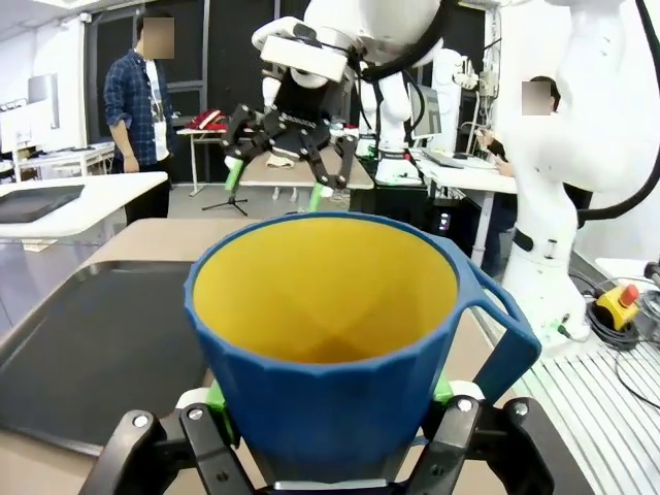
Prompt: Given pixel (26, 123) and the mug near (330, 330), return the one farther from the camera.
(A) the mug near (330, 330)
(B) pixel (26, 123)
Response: (B) pixel (26, 123)

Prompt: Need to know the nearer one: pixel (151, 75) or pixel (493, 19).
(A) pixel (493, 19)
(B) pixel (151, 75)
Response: (B) pixel (151, 75)

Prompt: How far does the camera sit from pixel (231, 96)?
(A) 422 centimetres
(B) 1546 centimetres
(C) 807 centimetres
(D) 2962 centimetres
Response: (A) 422 centimetres

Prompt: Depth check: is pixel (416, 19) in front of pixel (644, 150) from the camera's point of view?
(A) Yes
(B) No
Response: (A) Yes

